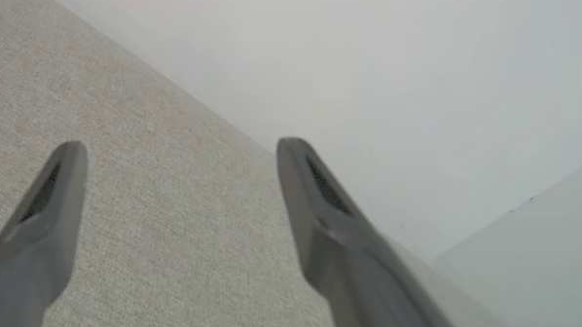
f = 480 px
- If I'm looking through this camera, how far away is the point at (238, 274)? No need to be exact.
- I'd estimate 12 in.
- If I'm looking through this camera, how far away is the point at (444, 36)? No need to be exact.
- I'd estimate 25 in.
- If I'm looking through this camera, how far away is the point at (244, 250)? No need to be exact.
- I'd estimate 13 in.
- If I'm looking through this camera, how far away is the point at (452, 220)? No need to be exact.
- I'd estimate 35 in.
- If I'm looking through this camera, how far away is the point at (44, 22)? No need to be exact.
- I'd estimate 13 in.
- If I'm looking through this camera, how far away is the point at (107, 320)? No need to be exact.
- I'd estimate 9 in.
